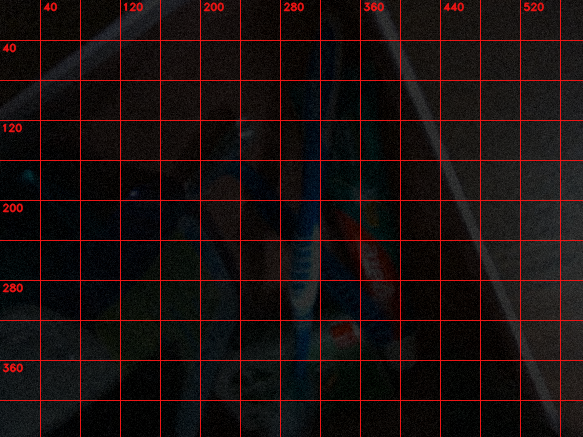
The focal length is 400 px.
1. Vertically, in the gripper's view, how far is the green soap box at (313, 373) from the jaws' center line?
Roughly 8.1 cm down.
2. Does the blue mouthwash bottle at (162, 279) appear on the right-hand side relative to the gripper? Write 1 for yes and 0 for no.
0
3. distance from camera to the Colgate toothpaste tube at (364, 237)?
The Colgate toothpaste tube at (364, 237) sits about 17.1 cm away.
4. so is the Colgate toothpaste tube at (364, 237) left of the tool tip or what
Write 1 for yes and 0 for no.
0
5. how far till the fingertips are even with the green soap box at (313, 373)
Close to 7.4 cm.
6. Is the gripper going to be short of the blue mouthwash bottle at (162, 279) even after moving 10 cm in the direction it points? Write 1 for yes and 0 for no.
0
